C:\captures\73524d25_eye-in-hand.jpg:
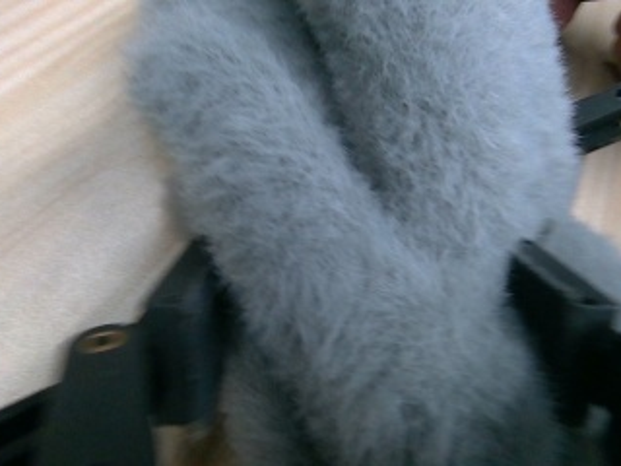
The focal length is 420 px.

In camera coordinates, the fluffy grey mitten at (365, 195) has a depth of 8.2 centimetres.
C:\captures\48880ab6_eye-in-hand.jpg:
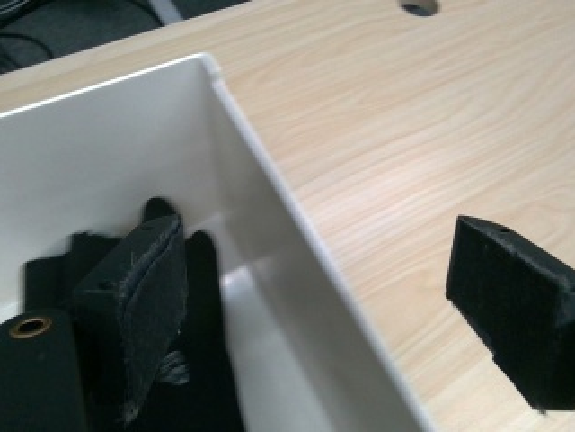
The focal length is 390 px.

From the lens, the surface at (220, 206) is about 28.7 centimetres away.
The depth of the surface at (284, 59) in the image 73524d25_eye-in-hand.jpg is 8.9 centimetres.
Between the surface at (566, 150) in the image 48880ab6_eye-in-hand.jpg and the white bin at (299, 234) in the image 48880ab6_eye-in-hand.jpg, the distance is 34.2 centimetres.
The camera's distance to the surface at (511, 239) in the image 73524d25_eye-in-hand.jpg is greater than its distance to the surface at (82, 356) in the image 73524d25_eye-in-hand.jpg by 2.3 centimetres.
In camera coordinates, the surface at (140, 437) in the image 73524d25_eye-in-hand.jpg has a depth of 4.8 centimetres.
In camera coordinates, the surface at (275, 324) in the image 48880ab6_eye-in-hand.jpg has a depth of 26.8 centimetres.
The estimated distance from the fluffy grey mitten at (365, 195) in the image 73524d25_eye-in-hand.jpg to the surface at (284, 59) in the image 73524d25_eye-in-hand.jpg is 3.4 centimetres.
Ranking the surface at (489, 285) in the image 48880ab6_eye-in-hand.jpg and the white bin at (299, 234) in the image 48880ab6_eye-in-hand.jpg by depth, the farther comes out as the white bin at (299, 234) in the image 48880ab6_eye-in-hand.jpg.
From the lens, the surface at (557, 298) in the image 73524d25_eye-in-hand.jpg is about 7.3 centimetres away.
